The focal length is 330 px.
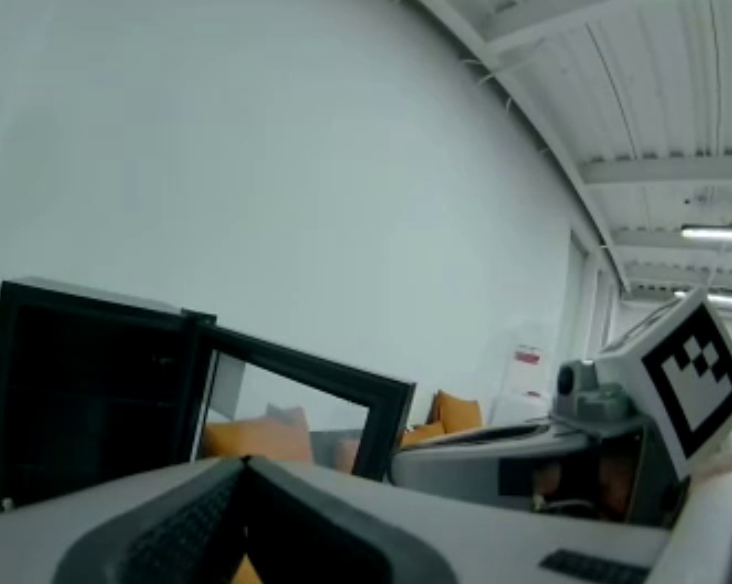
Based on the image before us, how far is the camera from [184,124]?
2.647ft

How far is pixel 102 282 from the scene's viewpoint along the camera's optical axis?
2.221ft

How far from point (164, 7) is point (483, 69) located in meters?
1.900

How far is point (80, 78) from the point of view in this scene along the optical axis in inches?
22.60

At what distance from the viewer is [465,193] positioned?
1.880 metres

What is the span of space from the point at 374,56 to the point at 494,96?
46.42 inches

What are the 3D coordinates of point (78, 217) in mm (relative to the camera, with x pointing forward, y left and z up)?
(617, 705, 202)

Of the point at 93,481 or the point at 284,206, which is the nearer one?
the point at 93,481

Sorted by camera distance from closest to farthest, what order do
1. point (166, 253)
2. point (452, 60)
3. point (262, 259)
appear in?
point (166, 253)
point (262, 259)
point (452, 60)

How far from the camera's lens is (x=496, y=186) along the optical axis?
2.152 metres

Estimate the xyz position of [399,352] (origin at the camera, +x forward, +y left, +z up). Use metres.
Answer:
(1.558, -0.154, -0.272)

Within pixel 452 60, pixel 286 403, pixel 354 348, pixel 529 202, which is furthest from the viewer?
pixel 529 202

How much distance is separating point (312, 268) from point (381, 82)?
90.0 cm

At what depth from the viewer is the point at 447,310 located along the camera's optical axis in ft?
5.940

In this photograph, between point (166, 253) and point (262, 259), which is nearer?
point (166, 253)

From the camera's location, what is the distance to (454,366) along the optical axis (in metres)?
1.925

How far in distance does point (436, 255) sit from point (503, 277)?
2.592ft

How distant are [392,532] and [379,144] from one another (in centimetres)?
146.9

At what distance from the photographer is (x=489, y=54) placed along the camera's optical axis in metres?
1.775

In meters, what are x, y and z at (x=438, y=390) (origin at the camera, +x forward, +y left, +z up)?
(1.836, -0.403, -0.517)

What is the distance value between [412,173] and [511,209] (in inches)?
43.39

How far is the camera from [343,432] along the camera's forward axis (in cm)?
40.6

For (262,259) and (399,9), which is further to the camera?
(399,9)
